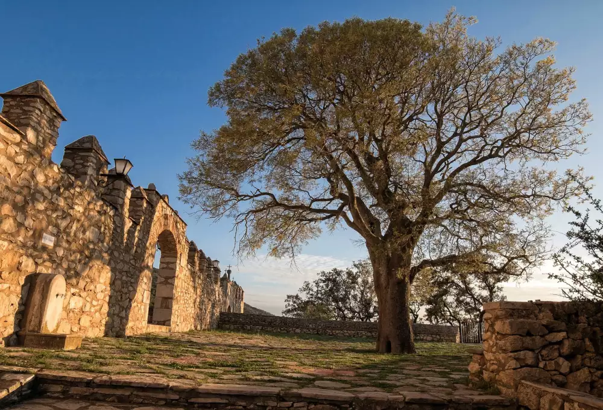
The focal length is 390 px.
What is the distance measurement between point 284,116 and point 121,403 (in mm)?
7563

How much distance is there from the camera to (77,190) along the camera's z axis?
267 inches

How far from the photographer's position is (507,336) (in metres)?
4.59

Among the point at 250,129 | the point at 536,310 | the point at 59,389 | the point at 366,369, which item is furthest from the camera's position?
the point at 250,129

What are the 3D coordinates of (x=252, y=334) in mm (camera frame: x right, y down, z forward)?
(-1948, 5190, 15828)

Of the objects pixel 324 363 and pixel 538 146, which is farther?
pixel 538 146

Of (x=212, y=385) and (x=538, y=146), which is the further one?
(x=538, y=146)

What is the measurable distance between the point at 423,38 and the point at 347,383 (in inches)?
352

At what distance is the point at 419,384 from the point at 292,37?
31.0 feet

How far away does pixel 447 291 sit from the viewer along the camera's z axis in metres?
24.3

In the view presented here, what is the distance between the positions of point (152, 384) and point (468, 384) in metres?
3.84

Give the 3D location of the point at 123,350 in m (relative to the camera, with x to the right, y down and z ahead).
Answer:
(-2.80, 2.27, 6.19)

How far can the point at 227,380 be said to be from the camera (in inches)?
173

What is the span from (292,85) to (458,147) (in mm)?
5043

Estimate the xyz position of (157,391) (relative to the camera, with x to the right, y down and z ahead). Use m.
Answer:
(-1.40, 1.81, 3.84)

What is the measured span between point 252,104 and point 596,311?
9.33m

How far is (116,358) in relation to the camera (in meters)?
5.20

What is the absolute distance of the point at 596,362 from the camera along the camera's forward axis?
14.7ft

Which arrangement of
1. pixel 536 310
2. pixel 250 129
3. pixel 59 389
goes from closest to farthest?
pixel 59 389, pixel 536 310, pixel 250 129

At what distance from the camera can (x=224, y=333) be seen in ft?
48.3

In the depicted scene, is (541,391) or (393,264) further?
(393,264)

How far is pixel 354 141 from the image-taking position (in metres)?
10.1

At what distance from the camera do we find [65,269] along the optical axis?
21.2ft
